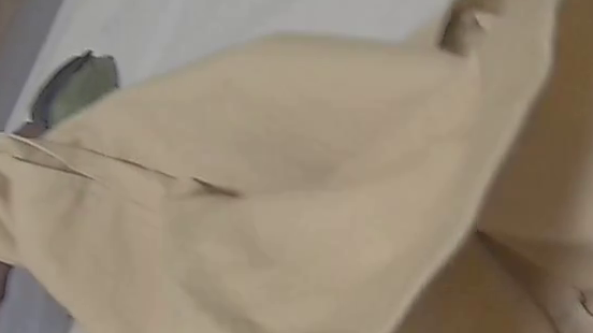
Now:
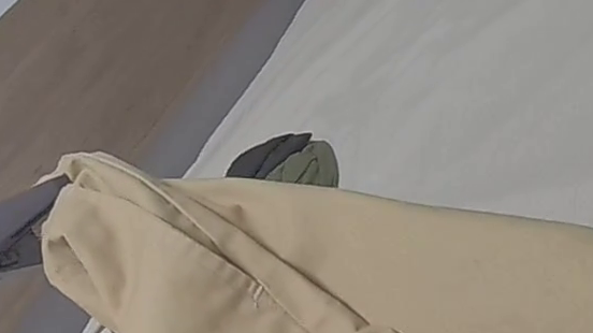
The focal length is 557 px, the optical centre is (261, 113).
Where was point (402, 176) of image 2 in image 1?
[162, 59]
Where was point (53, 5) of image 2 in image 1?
out of view
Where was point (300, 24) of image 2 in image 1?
out of view
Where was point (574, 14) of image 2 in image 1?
out of view
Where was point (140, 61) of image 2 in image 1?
out of view
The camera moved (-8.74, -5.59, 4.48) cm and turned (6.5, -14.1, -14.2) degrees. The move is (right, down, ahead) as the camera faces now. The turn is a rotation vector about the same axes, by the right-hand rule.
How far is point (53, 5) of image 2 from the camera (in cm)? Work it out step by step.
Match in image 1: out of view, so can't triangulate
Estimated depth ≈ 110.3 cm
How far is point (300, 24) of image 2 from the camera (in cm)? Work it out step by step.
Match in image 1: out of view, so can't triangulate
Estimated depth ≈ 120.5 cm
